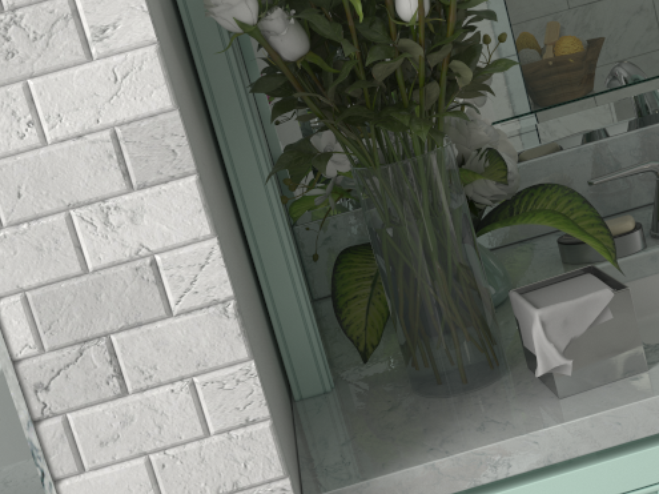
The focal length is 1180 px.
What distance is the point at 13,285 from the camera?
1176 millimetres

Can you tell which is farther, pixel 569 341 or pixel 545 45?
pixel 545 45

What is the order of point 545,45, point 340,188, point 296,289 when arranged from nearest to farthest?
point 296,289, point 340,188, point 545,45

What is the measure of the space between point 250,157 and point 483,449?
478mm

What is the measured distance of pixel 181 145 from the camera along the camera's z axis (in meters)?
1.15

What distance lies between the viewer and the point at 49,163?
1.15m

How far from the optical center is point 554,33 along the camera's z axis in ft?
6.41

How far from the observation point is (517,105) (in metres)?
1.98

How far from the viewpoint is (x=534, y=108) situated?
198cm

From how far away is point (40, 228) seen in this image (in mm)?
1164

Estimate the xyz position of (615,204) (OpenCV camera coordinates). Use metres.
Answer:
(0.49, -0.07, 2.02)

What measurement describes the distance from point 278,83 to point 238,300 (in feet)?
0.94

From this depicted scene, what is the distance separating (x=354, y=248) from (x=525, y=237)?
1.40 feet

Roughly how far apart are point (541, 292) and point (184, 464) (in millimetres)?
493

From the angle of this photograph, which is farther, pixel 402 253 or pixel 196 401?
pixel 402 253

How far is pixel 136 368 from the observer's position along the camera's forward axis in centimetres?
121

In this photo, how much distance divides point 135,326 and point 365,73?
1.38 ft

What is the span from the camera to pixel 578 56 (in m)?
1.97

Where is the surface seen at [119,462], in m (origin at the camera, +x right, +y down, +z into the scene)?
(-0.22, 0.22, 1.23)

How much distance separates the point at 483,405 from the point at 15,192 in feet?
2.02

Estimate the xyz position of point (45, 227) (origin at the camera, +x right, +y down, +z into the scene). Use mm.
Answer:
(-279, -20, 1164)

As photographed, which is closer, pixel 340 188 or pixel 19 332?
pixel 19 332

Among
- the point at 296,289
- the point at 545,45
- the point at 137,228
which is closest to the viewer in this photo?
the point at 137,228
